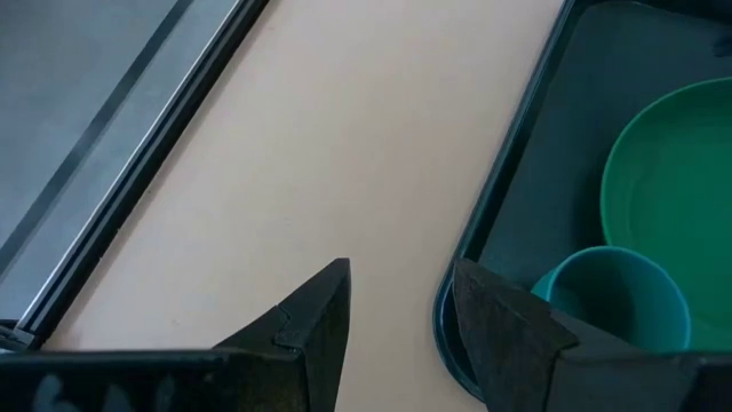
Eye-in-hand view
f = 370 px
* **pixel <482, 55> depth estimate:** 0.44 m
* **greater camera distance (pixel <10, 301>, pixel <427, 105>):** pixel <10, 301>
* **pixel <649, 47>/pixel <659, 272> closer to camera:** pixel <659, 272>
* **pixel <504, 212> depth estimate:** 0.36 m
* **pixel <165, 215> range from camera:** 0.41 m
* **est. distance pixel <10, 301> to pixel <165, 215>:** 1.49 m
